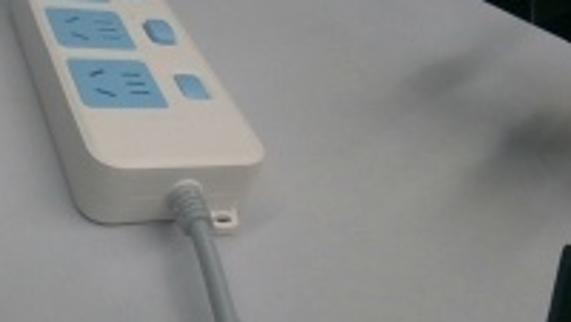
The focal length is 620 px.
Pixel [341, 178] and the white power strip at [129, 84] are 4.3 inches apart.
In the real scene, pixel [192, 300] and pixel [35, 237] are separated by 2.3 inches, point to point.
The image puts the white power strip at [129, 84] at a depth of 9.7 inches.
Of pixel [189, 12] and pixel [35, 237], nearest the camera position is pixel [35, 237].
